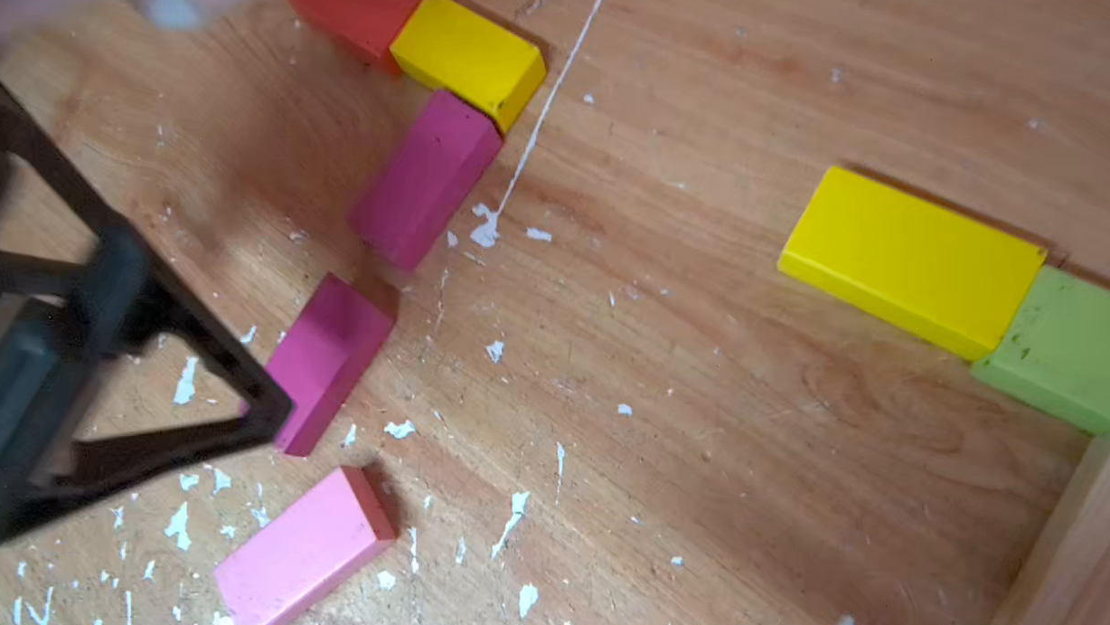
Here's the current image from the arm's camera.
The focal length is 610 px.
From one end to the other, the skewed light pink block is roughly 3in.
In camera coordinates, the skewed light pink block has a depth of 8in.
